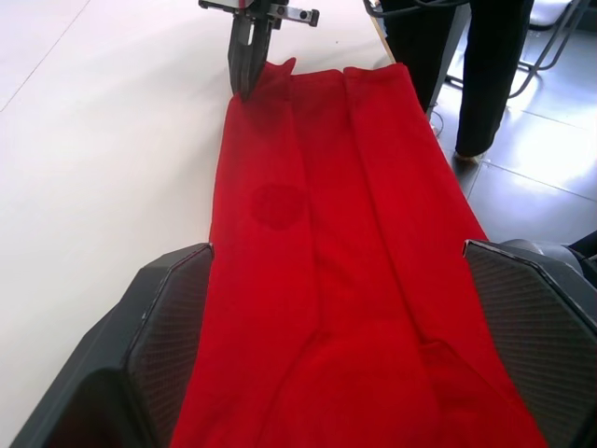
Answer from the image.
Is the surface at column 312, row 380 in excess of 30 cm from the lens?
no

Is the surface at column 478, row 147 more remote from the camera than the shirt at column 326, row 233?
yes

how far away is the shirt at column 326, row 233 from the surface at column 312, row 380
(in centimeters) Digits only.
9.9

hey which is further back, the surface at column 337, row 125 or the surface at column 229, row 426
surface at column 337, row 125

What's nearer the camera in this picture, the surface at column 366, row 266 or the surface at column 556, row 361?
surface at column 556, row 361

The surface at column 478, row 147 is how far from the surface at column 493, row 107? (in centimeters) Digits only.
12.7

